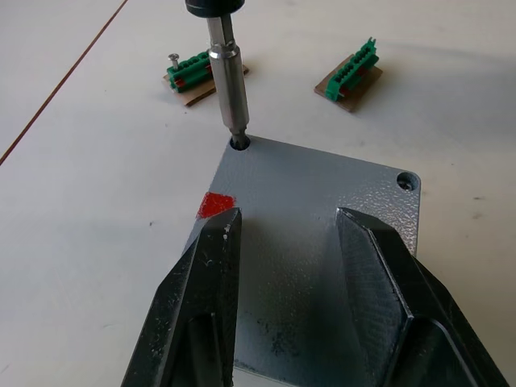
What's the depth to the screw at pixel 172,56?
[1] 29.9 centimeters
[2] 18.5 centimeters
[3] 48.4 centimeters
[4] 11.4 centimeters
2
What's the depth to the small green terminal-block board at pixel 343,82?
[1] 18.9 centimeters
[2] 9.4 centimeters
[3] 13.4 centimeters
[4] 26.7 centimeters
1
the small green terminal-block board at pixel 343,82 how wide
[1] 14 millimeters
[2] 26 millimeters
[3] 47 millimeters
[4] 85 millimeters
1
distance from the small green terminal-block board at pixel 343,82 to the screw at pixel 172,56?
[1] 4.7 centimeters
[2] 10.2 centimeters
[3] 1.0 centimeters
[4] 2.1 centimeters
2
